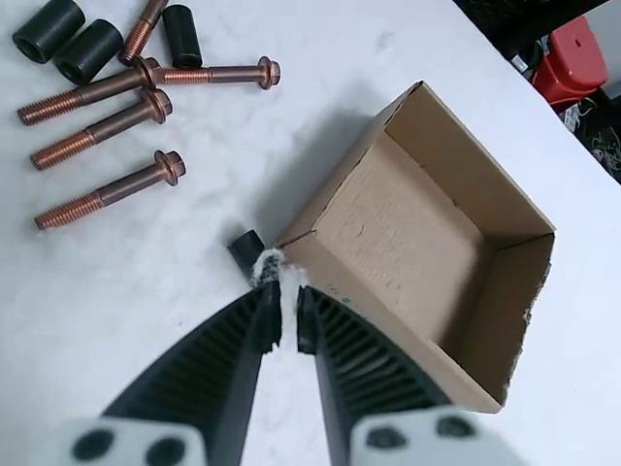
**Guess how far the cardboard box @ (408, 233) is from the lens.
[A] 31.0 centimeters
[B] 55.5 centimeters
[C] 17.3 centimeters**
[A]

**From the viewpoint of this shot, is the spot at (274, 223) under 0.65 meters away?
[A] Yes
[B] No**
[A]

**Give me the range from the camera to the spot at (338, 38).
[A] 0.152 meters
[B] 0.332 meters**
[B]

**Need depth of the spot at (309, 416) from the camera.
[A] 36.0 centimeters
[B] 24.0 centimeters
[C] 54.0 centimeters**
[B]

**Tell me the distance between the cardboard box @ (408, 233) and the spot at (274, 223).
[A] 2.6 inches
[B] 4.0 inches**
[B]

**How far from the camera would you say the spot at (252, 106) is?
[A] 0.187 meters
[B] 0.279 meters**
[B]

